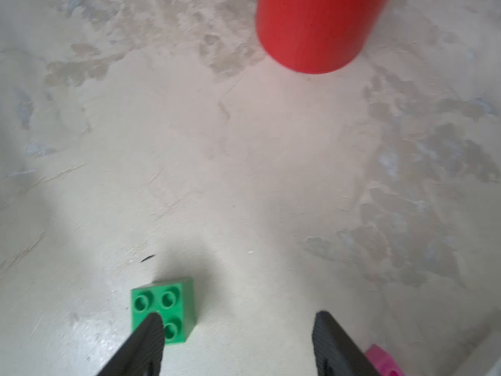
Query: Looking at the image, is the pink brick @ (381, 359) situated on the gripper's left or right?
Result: Right, no doubt.
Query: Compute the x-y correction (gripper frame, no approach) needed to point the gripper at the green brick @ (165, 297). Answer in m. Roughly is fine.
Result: It's 0.05 m to the left and 0.04 m down.
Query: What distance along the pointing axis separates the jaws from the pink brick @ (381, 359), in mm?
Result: Approx. 44 mm.
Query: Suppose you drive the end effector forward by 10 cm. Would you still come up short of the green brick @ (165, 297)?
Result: No
